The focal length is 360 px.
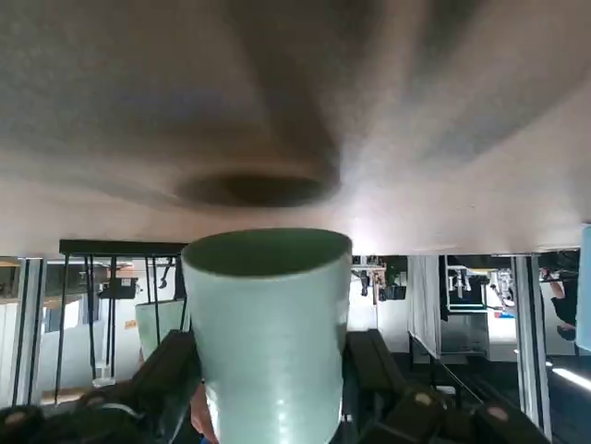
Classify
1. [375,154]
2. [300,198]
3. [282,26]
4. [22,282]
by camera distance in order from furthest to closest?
[22,282] > [300,198] > [375,154] > [282,26]

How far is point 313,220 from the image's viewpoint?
22.5 cm

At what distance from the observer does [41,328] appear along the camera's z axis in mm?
893

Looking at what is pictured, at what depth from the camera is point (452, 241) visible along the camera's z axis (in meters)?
0.407

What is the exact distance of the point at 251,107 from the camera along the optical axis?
2.62 inches

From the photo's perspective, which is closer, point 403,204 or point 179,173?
point 179,173

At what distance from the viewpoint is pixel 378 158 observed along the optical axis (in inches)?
3.84

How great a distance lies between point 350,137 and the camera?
8.2 cm

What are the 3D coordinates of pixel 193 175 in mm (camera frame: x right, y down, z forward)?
(-33, -16, 114)

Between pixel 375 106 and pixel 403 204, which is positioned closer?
pixel 375 106

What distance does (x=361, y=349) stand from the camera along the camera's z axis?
12.5 centimetres

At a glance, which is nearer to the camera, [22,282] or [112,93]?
[112,93]

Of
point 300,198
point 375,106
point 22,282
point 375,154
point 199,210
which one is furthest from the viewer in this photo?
point 22,282

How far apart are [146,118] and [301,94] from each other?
3.2cm

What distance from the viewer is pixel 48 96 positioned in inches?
2.43

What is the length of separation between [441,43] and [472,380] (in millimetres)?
6027

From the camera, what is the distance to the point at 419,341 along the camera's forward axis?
5638 mm

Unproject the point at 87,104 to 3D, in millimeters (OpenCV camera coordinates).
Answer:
(-38, -22, 64)

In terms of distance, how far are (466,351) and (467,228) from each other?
6019 mm

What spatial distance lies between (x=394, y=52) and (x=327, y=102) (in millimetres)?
17

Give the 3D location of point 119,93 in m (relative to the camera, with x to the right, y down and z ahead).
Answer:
(-0.031, -0.023, 0.061)

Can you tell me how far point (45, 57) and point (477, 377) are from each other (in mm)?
6052

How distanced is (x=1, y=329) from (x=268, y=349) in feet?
11.364
